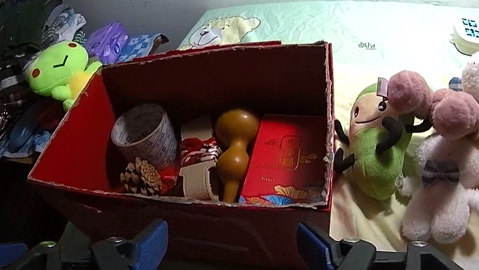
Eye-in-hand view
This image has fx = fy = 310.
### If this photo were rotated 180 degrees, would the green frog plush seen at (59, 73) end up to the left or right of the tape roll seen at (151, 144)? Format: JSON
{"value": "right"}

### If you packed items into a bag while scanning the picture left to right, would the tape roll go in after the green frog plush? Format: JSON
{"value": "yes"}

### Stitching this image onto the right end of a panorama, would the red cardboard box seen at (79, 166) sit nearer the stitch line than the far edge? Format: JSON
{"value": "yes"}

